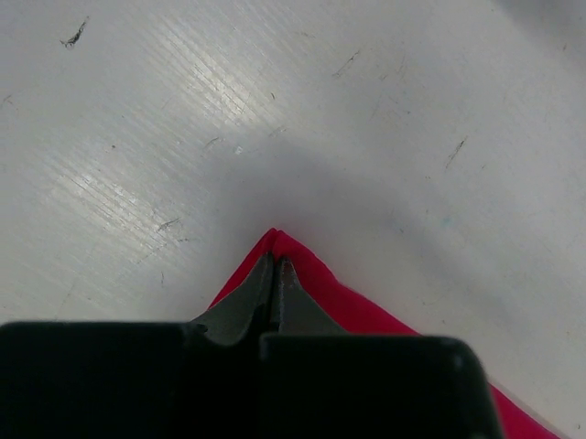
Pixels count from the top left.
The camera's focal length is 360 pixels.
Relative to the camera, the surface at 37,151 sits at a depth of 0.14 meters.
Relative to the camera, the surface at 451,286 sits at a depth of 0.18 meters.
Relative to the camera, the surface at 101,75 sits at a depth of 0.14 meters.
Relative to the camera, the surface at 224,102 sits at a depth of 0.15 meters.
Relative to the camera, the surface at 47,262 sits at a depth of 0.15 meters.
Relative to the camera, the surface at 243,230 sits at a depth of 0.16 meters.
